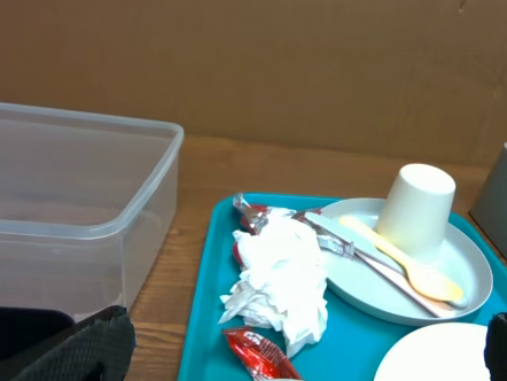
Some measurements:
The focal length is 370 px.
The pale plate seen at (364,289) gets reached by a sideways scan starting at the image centre if the scan goes which way, left or right? Right
If the pale plate seen at (364,289) were slid sideways to the farther side edge of the photo, which edge would it reach, right or left? Left
